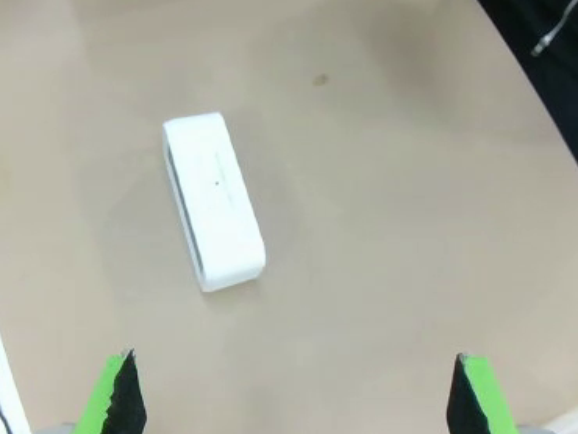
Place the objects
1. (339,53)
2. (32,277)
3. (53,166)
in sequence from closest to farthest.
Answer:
(32,277) < (53,166) < (339,53)

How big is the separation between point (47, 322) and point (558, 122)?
0.648 metres

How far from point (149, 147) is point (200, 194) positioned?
0.112 m

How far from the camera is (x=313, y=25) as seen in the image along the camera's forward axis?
57.4cm

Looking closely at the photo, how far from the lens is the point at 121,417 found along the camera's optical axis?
121 mm

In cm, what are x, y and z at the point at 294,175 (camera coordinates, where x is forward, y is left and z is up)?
(51.2, -0.5, 3.7)

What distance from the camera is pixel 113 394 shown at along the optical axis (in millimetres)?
119

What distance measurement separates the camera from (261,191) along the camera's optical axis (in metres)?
0.503

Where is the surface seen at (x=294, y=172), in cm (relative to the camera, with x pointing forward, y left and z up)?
(51.3, -0.5, 4.0)

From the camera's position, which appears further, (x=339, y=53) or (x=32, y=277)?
(x=339, y=53)

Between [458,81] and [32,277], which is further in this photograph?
[458,81]

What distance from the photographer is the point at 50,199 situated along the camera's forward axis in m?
0.468

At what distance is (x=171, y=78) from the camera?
1.724ft

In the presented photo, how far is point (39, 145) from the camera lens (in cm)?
48.2

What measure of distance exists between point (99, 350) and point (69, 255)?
85 millimetres

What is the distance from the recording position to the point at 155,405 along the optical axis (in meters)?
0.427

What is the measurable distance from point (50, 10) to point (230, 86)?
213 millimetres

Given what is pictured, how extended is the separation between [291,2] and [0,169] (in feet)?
1.128

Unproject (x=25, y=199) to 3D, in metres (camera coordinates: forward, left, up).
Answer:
(0.464, 0.232, 0.015)

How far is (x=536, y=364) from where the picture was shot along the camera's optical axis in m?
0.491

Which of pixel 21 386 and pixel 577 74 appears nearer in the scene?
pixel 21 386

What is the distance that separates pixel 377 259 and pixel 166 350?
0.650ft

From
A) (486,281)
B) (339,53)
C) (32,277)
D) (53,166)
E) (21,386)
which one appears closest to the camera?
(21,386)
